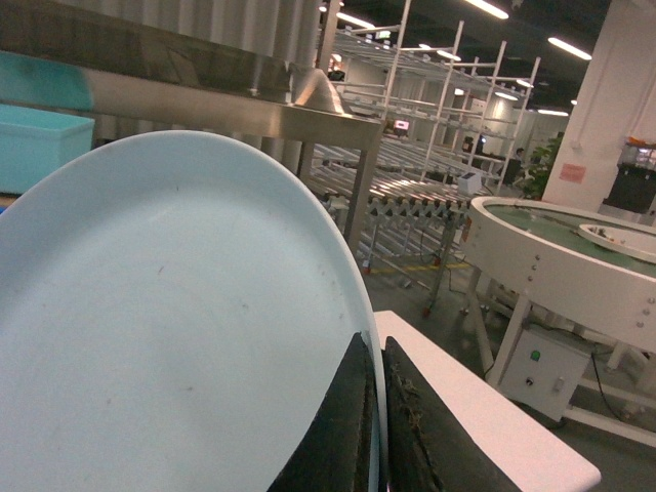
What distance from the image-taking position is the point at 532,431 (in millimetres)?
620

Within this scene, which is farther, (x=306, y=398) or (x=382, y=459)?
(x=306, y=398)

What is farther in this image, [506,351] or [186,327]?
[506,351]

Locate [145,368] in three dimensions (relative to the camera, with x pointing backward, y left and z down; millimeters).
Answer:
(-130, 60, 36)

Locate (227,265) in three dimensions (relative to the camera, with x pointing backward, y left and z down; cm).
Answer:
(-13.0, 3.4, 0.3)

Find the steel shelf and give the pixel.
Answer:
(206,86)

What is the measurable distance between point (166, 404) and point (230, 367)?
2.4 centimetres

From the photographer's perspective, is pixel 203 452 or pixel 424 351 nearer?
pixel 203 452

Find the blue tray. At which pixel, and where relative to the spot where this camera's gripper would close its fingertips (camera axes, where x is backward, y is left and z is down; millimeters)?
(175, 339), offset (-28, 59, 4)

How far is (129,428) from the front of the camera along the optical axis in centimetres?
12.5

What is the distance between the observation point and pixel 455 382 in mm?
706

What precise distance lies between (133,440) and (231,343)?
0.135 ft

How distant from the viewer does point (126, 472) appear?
0.119 metres

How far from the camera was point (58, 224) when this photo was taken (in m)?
0.150

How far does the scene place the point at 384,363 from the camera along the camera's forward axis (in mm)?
85

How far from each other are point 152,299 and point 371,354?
84 mm

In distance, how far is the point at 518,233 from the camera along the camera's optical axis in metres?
1.701

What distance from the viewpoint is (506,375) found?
1728mm

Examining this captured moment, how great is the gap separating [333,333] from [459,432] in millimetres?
43
